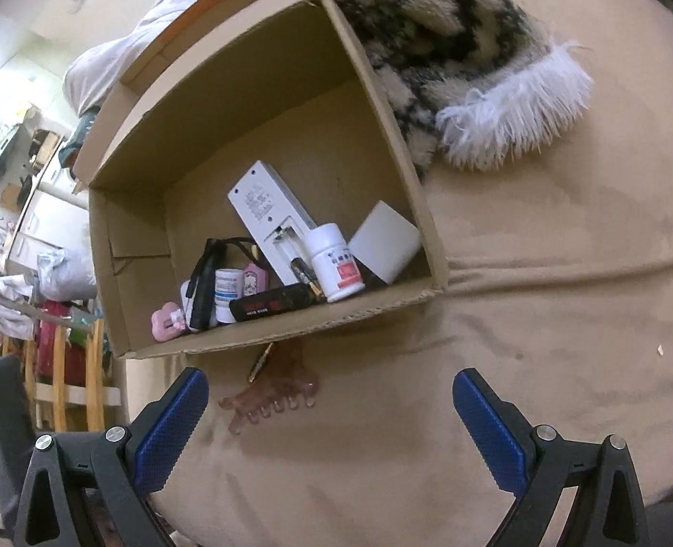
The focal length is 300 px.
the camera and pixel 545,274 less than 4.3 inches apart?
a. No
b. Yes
a
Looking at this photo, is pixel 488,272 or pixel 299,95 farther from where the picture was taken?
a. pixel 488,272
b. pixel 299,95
b
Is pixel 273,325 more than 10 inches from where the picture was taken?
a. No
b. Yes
a
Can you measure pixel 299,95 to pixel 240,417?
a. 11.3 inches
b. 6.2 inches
a
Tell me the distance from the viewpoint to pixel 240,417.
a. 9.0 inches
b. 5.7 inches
a
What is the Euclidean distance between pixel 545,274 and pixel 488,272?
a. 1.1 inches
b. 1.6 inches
b
